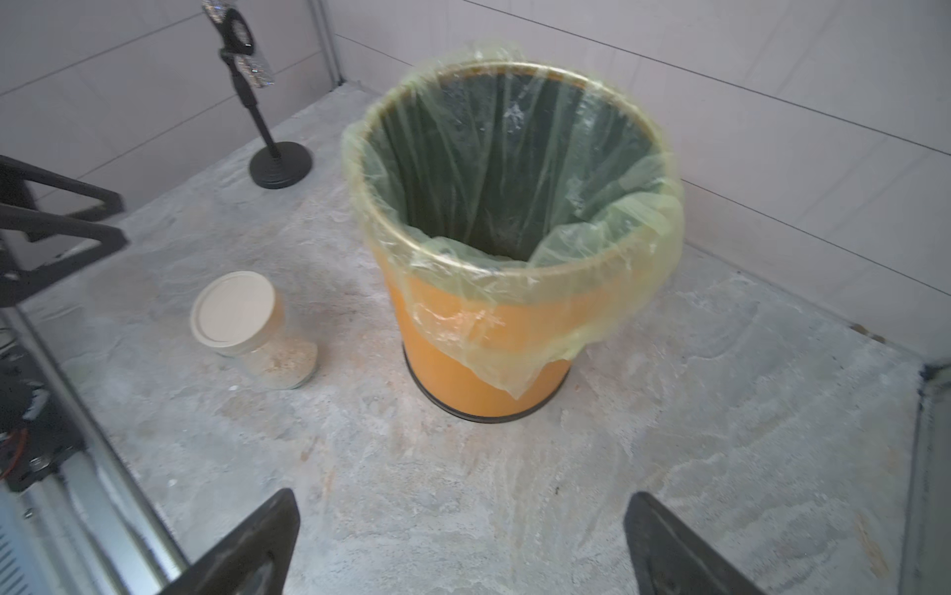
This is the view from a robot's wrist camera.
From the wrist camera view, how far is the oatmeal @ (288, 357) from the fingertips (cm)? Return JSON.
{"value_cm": 34.4}
